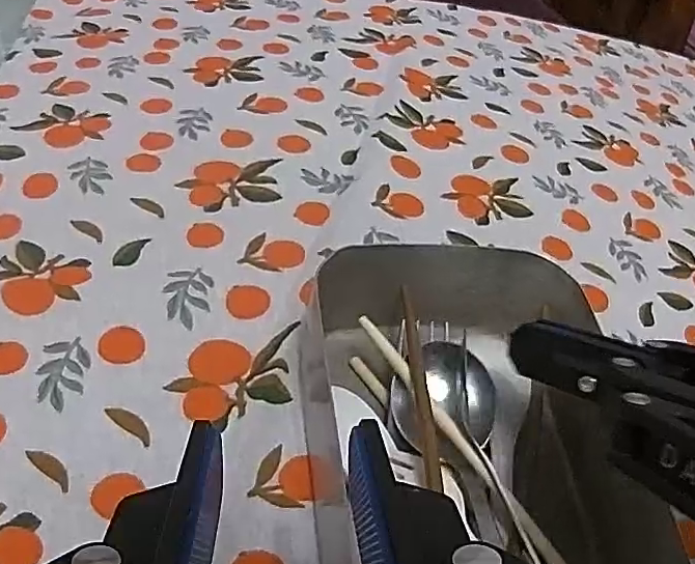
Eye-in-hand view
What depth would a depth sensor at the camera report for the spot at pixel (598, 199)? -> In this image, the depth of the spot at pixel (598, 199) is roughly 0.427 meters.
the spot at pixel (627, 66) or the spot at pixel (306, 229) nearer to camera -> The nearer to the camera, of the spot at pixel (627, 66) and the spot at pixel (306, 229), is the spot at pixel (306, 229).
Give the pixel coordinates of a metal tray. -> (444, 270)
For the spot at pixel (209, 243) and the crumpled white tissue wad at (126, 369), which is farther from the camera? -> I can't answer that: there isn't a crumpled white tissue wad in the photo.
Which is farther away in this picture, the metal spoon at (460, 385) or the spot at pixel (150, 152)? -> Between the metal spoon at (460, 385) and the spot at pixel (150, 152), the greater distance from the camera belongs to the spot at pixel (150, 152).
